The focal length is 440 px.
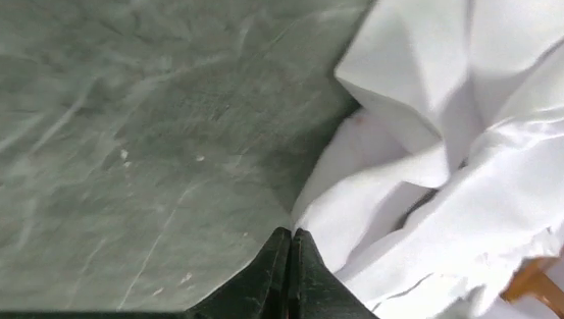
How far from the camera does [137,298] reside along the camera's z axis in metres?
0.189

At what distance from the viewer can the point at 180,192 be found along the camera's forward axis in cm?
16.0

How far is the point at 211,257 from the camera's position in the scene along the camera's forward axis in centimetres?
19.9

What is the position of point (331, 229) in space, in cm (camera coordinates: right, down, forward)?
(2.2, 3.0, 18.7)

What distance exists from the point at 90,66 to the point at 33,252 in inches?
2.67

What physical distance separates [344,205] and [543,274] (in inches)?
31.33

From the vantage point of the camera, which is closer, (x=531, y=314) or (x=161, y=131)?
(x=161, y=131)

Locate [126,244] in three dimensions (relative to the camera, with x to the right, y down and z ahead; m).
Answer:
(-0.057, 0.031, 0.164)

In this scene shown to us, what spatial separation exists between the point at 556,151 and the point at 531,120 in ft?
0.085

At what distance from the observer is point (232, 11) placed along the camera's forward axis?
0.124 m

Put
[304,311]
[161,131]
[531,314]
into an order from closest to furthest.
[304,311], [161,131], [531,314]

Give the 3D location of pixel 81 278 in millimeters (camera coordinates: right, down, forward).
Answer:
(-73, 44, 163)

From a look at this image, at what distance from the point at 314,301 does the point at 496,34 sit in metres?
0.141

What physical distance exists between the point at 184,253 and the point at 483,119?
149 millimetres

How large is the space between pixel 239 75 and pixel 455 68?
98mm

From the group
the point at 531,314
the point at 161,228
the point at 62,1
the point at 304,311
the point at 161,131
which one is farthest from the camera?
the point at 531,314

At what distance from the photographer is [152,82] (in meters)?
0.126

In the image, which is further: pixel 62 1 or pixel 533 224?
pixel 533 224

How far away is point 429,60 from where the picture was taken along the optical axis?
6.87 inches

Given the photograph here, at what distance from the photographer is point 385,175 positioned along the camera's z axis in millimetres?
175

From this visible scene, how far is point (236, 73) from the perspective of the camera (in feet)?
0.456

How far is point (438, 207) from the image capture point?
19.3cm
